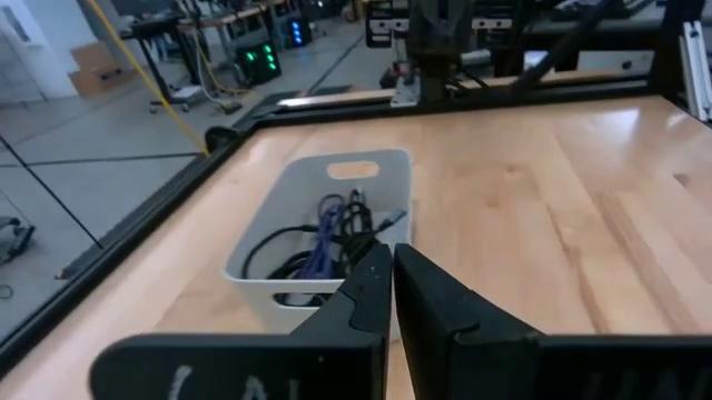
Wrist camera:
Please tell me the depth of the spot at pixel (399, 137) as seen from the camera. A rough figure will do.
0.6 m
Is the distance from the camera to the spot at pixel (56, 47) smaller than the distance from the camera to the spot at pixel (205, 169)? Reply YES or NO.
NO
Estimate the true distance between the spot at pixel (90, 108) and the spot at pixel (399, 137). A rough figure will do.
5.9 m
9.6 m: is the spot at pixel (243, 69) farther than that from the camera? Reply YES or NO.
NO
The spot at pixel (183, 140) nearer to the lens than the spot at pixel (90, 108)? Reply YES or NO.
YES
How far is the spot at pixel (215, 40) from me, looking through this camera? A rough figure will do.
4.4 m
